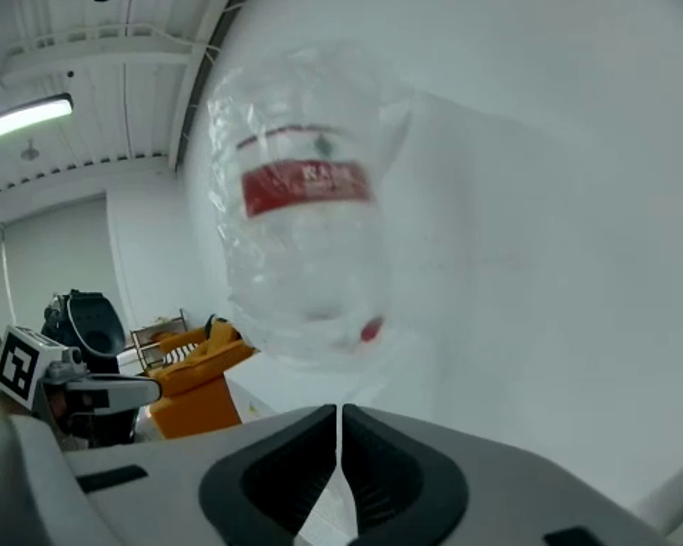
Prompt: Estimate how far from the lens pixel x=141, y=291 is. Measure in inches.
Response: Close to 81.0 in.

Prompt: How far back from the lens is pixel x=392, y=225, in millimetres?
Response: Depth: 419 mm.

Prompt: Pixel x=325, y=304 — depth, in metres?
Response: Approximately 0.271 m.

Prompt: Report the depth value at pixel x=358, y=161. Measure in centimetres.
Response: I'd say 27.4 cm.

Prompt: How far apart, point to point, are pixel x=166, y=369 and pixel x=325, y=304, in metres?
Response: Straight line: 0.914 m.

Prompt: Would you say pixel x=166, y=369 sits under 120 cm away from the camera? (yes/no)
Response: Yes

